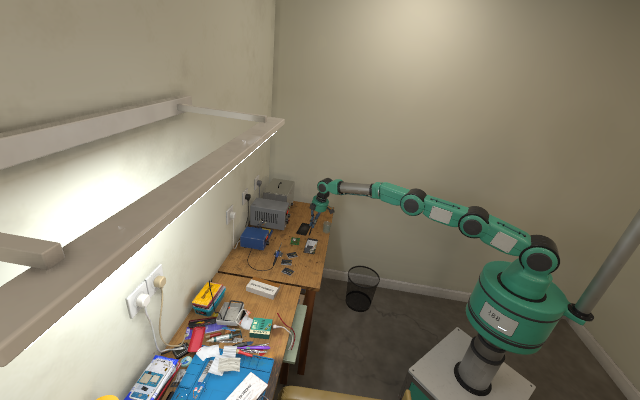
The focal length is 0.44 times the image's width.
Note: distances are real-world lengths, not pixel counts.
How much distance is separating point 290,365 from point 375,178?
143.8 centimetres

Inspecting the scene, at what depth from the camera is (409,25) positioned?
1824 millimetres

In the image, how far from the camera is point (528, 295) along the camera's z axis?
49.34 inches

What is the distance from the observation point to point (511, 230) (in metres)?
1.260

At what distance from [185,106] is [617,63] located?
2.423 m

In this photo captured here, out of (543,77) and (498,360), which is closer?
(498,360)

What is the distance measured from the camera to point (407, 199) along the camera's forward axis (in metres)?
1.426

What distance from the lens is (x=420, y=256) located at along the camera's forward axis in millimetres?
2531

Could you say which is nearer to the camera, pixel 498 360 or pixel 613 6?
pixel 498 360

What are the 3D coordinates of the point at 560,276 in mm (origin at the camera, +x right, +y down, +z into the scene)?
(1988, 632, 2446)

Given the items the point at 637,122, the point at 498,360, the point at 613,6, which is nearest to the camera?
the point at 498,360

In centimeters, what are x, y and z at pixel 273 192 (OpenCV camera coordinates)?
(-32.8, -5.3, 208.8)

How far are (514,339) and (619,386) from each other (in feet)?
5.298

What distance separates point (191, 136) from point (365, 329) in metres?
1.884

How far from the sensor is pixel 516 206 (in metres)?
2.235

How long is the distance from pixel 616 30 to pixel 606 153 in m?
0.758

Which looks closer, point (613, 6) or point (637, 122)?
point (613, 6)

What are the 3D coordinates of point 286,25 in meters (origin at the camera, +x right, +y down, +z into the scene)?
(-0.216, -1.125, 1.907)

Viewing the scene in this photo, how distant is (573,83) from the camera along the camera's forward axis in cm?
184.8

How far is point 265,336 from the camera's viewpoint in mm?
1240

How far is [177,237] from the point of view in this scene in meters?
1.127

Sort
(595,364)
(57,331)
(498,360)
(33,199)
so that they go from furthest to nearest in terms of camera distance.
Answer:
(595,364)
(498,360)
(57,331)
(33,199)

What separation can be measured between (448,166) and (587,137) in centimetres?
87.9
